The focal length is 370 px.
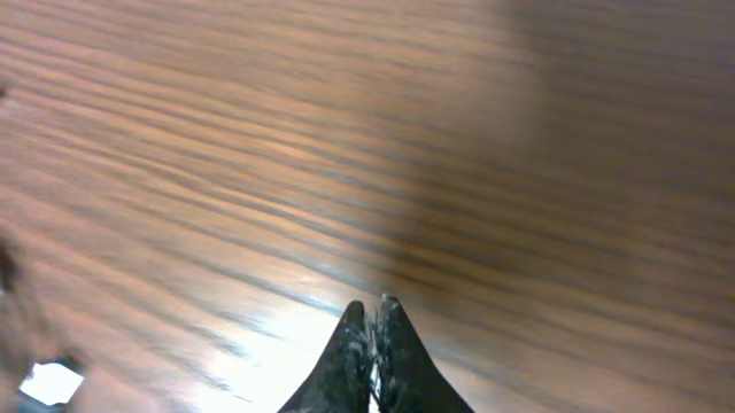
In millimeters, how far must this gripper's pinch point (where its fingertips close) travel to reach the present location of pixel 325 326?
41

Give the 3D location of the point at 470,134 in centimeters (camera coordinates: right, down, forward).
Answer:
(3.8, -2.5, 13.2)

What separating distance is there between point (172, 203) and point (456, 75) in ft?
0.386

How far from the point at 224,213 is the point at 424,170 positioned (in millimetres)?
77

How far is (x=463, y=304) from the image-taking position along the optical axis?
12.8 cm

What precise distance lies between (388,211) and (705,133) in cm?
10.8

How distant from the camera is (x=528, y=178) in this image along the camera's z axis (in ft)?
0.421

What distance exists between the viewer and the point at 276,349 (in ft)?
0.442

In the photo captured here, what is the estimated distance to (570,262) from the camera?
12.4 cm

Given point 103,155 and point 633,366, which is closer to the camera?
point 633,366

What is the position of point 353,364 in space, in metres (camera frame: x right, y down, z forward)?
(-0.002, 0.027, 0.064)

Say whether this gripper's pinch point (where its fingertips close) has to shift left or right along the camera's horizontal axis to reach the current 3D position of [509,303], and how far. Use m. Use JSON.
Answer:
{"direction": "right", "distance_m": 0.049}

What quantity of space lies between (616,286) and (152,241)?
168 millimetres

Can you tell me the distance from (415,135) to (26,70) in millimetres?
167

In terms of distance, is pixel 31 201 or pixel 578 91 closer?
pixel 578 91

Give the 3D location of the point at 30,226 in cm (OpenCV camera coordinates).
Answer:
(-13.7, 0.9, 15.2)

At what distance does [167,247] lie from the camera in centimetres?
14.3

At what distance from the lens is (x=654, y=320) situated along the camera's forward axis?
12.0cm

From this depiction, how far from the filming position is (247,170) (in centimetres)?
14.1

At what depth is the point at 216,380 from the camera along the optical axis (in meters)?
0.137

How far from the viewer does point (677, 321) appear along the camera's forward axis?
11.9cm

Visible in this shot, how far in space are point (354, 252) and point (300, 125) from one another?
0.052 meters

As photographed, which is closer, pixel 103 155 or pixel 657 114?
pixel 657 114

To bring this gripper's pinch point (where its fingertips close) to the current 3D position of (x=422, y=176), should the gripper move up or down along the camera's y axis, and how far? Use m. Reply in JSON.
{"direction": "up", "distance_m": 0.045}

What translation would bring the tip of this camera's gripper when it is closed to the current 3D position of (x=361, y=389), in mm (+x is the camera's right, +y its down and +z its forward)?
(0, -6, -36)
